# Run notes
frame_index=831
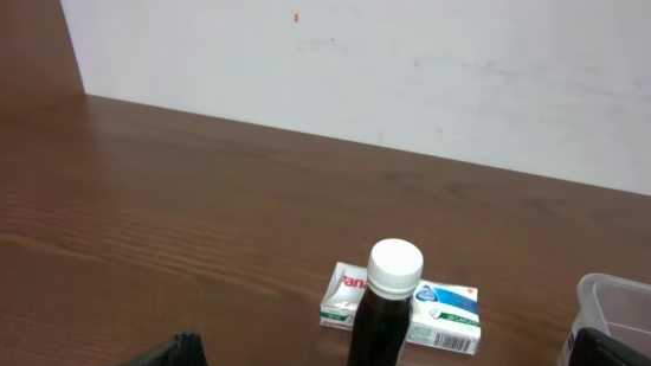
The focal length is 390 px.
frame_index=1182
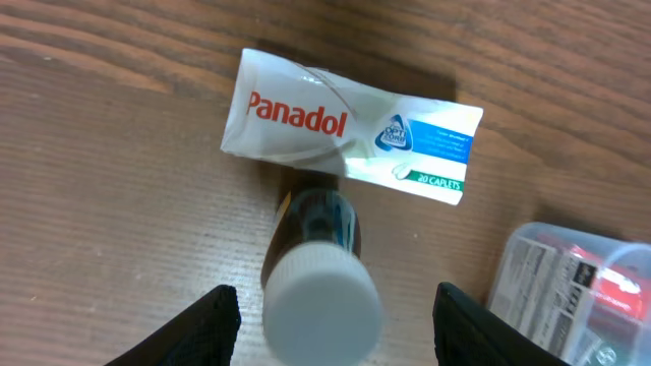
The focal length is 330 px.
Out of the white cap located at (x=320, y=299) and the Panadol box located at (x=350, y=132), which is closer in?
white cap
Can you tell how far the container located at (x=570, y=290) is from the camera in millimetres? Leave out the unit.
148
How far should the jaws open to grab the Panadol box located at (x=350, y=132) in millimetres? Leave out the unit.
43
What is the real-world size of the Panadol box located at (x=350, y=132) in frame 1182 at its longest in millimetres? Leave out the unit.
118
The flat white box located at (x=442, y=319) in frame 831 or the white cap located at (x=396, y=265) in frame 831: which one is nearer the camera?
white cap
